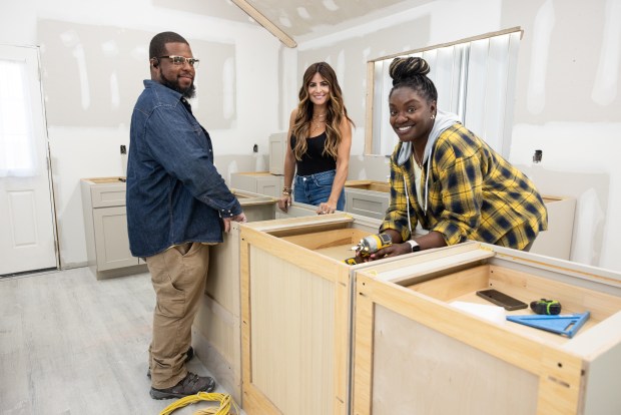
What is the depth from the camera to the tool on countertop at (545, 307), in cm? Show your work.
Edge pixels: (529, 305), (561, 307)
True size across the line of sight ~ 8.3 cm
Size in pixels = sqrt((561 - 529)**2 + (307 - 305)**2) = 32 px
Focal length ~ 420 px
Distance from the camera = focal length * true size / size in pixels = 420 * 8.3 / 32 = 108.9 cm
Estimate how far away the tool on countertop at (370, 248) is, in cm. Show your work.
Edge pixels: (344, 261), (388, 234)
True size across the line of sight ~ 16.6 cm
Size in pixels = sqrt((388 - 344)**2 + (261 - 234)**2) = 52 px
Distance from the camera = focal length * true size / size in pixels = 420 * 16.6 / 52 = 134.1 cm
